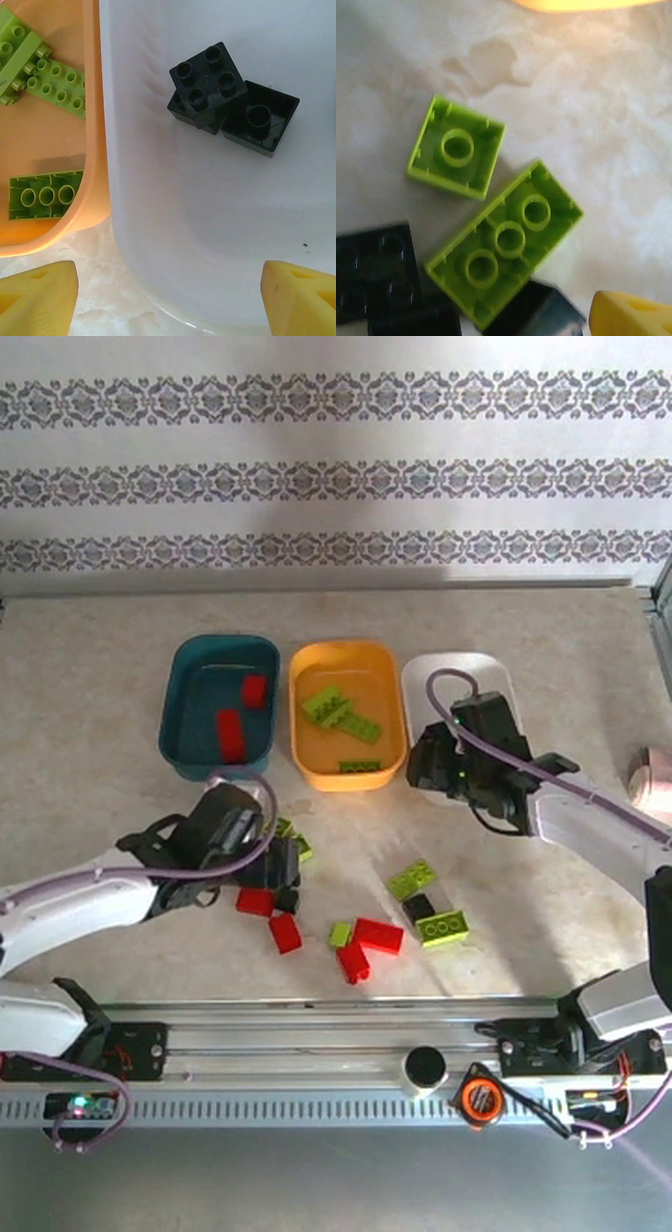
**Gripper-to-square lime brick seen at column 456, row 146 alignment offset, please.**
2 mm to the left; 31 mm up

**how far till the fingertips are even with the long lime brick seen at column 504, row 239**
39 mm

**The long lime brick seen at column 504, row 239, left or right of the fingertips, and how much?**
18 mm to the right

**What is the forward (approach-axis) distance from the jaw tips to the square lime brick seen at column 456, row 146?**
53 mm

